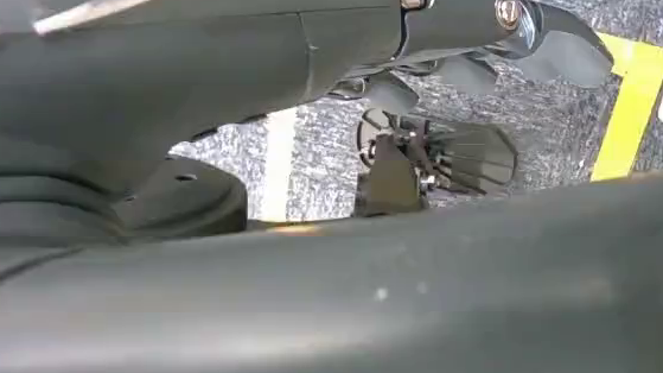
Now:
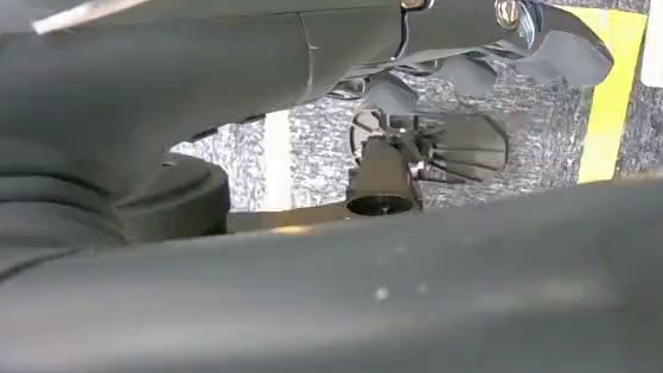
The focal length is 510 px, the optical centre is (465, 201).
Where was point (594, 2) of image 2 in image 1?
[622, 32]
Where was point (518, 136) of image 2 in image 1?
[528, 153]
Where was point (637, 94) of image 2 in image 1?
[652, 129]
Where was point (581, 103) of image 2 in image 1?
[595, 130]
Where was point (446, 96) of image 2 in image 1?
[460, 104]
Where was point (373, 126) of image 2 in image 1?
[382, 124]
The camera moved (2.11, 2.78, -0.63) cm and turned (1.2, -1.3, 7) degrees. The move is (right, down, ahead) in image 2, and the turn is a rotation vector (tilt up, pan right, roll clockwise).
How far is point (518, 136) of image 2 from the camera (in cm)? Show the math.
Same point in image 1: (528, 153)
Lens distortion: small
Without the rotation = (528, 153) rotated by (-1.2, 1.3, -7) degrees = (534, 156)
Parallax in y = 156 - 136 = 20 px
Pixels from centre = 156 - 201 = -45 px
Depth = (focal length × move down - pixels from centre × move ahead) / parallax = (510 × 2.78 - (-45) × (-0.63)) / 20 = (1417.8 - 28.35) / 20 = 1389.45 / 20 = 69.5 cm
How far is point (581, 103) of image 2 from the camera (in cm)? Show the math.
Same point in image 1: (595, 130)
Lens distortion: small
Without the rotation = (595, 130) rotated by (-1.2, 1.3, -7) degrees = (598, 124)
Parallax in y = 124 - 103 = 21 px
Pixels from centre = 124 - 201 = -77 px
Depth = (focal length × move down - pixels from centre × move ahead) / parallax = (510 × 2.78 - (-77) × (-0.63)) / 21 = (1417.8 - 48.51) / 21 = 1369.29 / 21 = 65.2 cm
